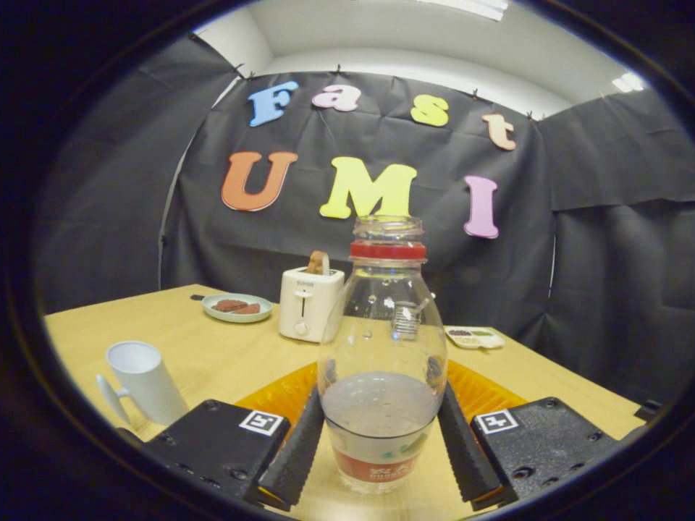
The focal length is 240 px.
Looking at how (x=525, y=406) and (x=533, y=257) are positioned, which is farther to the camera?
(x=533, y=257)

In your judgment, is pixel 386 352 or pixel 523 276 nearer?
pixel 386 352

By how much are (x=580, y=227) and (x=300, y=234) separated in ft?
3.772

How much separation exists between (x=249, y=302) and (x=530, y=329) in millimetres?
1087

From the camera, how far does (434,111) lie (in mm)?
847

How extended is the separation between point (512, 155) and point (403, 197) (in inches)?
24.91

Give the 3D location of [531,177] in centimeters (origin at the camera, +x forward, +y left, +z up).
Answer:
(80.0, -84.1, 46.9)

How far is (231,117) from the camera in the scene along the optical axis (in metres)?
0.891

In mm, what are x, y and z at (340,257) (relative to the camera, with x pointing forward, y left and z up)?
(811, 24, 13)

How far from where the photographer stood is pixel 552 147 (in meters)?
0.738

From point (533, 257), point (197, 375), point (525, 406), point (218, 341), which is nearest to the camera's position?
point (525, 406)

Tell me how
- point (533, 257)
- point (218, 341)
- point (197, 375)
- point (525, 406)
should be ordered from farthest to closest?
point (533, 257), point (218, 341), point (197, 375), point (525, 406)

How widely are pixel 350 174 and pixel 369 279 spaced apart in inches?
32.91

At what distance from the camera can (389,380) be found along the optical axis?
0.265 ft

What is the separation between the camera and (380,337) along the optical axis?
0.085 meters

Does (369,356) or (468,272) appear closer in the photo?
(369,356)

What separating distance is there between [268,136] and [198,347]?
0.970 meters

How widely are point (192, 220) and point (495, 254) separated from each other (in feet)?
4.123

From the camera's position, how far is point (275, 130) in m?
0.872

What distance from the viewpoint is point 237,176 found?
2.821 ft

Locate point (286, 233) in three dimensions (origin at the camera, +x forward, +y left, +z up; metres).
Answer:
(0.827, 0.221, 0.111)

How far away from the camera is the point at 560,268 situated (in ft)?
2.358

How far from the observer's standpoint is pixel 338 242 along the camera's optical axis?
81.6 cm
